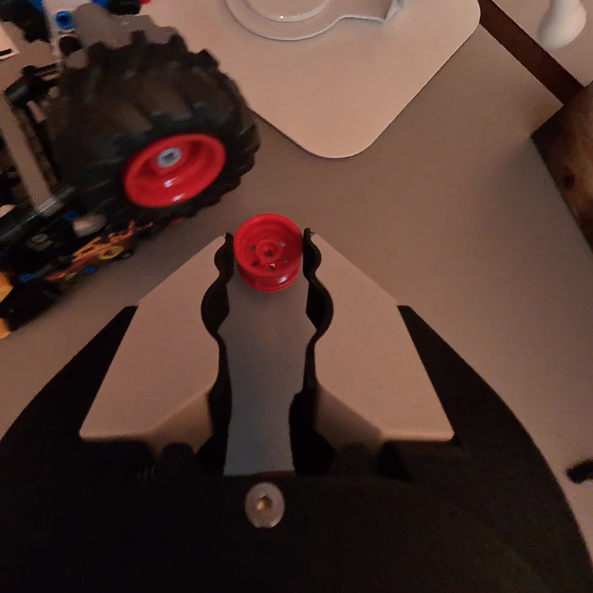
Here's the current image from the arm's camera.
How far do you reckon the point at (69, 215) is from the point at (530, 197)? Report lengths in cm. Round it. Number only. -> 24
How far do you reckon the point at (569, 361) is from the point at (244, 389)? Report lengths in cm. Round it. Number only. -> 17
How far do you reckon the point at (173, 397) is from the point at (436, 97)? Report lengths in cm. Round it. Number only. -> 24
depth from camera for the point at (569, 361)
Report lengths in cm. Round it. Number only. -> 19
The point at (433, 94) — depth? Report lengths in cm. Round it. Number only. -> 22
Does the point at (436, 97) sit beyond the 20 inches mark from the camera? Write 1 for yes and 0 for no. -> 0
